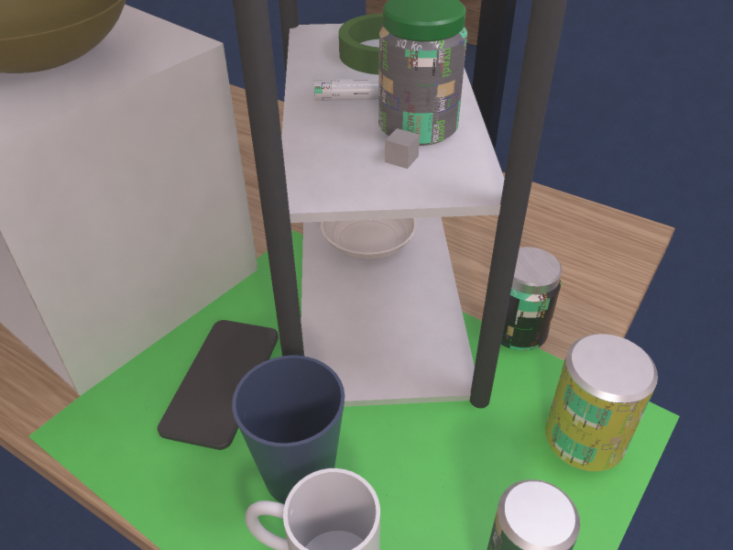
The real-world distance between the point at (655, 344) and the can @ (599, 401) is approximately 1570 millimeters.
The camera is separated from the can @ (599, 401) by 540 millimeters.
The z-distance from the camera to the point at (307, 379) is 575 millimeters.
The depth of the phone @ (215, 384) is 673 millimeters.
